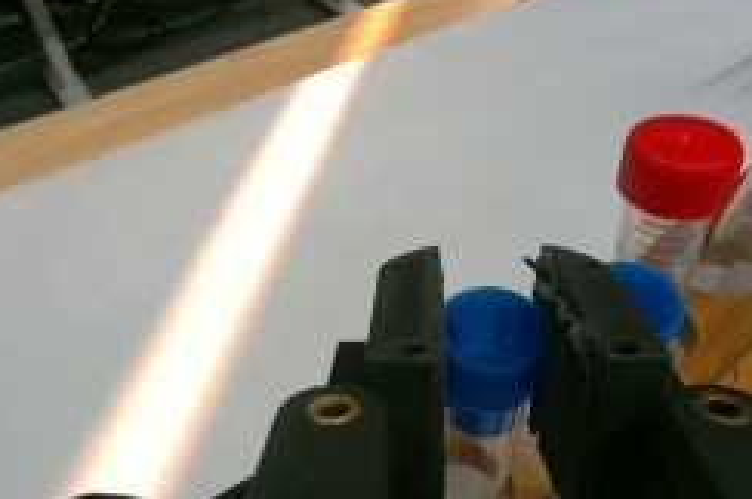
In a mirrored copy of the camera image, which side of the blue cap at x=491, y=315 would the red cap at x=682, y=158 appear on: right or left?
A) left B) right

A

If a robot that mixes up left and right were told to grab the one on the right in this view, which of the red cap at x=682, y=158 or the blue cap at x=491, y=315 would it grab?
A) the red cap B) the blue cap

B

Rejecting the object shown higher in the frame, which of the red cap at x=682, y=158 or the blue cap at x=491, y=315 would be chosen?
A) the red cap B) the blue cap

B

